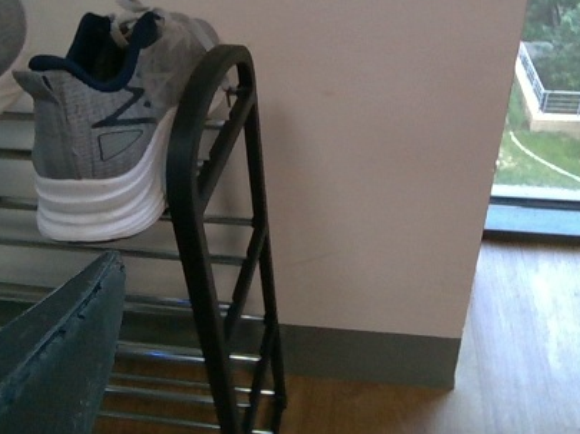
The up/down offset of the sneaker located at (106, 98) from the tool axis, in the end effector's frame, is 3 inches down.
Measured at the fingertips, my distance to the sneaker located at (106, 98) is 10 inches.
